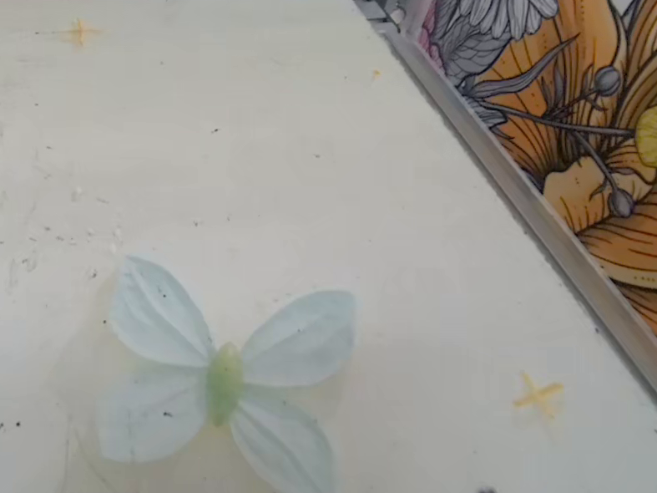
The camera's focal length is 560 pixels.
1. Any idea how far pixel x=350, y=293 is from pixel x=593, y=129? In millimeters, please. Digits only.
191
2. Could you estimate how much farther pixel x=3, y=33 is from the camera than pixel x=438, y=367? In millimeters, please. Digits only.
56
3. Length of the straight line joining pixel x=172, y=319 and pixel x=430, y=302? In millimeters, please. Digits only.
112
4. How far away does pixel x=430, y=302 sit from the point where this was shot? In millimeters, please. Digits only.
264
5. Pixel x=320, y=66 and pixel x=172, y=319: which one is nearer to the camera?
pixel x=172, y=319
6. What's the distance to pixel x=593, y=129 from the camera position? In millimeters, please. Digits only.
361
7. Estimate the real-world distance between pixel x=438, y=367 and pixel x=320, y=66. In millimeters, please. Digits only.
189
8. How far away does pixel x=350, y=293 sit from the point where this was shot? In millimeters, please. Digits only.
255
